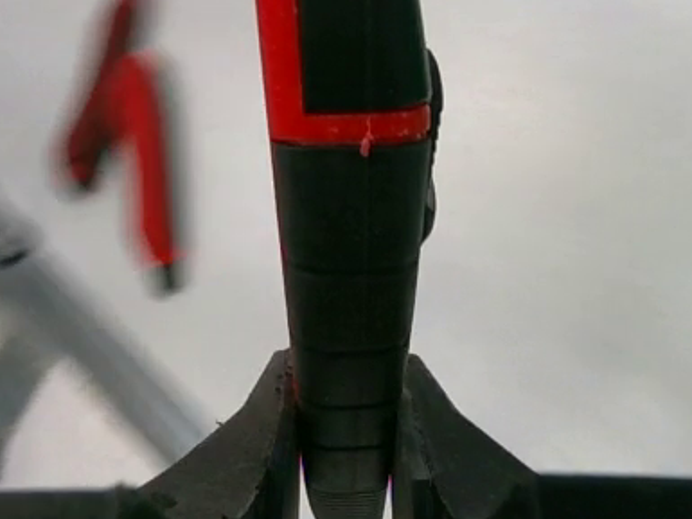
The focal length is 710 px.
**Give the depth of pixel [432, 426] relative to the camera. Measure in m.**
0.102 m.

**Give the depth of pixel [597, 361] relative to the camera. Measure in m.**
0.319 m.

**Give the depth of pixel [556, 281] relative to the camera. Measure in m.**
0.331 m.

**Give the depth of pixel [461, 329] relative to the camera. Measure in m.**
0.349 m.

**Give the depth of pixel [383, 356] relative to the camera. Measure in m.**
0.102 m.

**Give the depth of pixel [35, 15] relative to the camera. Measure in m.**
0.517 m.

